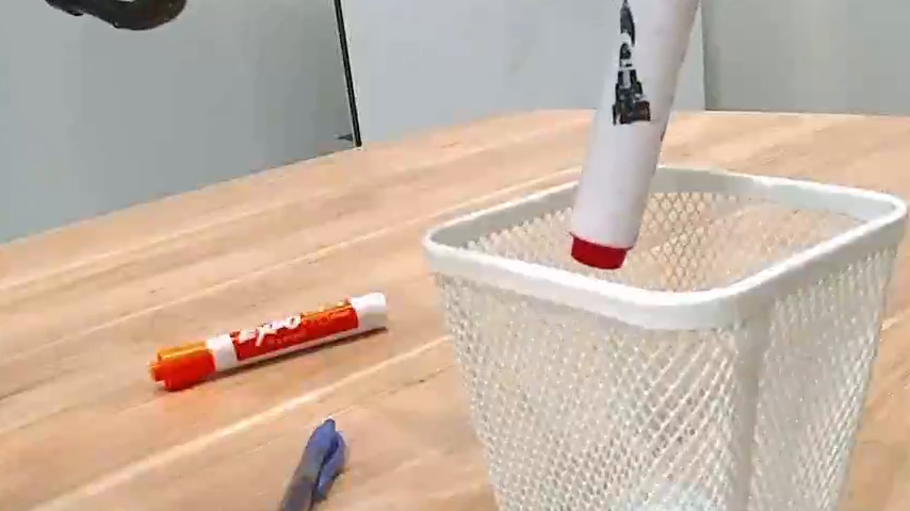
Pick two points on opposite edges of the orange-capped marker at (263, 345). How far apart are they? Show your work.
True size ≈ 12.0 cm
Edges: (150, 375), (386, 313)
Size in the image = √((386 − 150)² + (375 − 313)²) = 244 px
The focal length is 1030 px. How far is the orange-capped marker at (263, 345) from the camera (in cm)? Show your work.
Distance from the camera = focal length × true size / size in the image = 1030 × 12.0 / 244 = 50.7 cm
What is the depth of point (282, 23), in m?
2.294
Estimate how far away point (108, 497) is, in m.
0.391
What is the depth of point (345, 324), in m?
0.516
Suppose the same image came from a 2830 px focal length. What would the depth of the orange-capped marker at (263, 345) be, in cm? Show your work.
Distance from the camera = focal length × true size / size in the image = 2830 × 12.0 / 244 = 139.2 cm
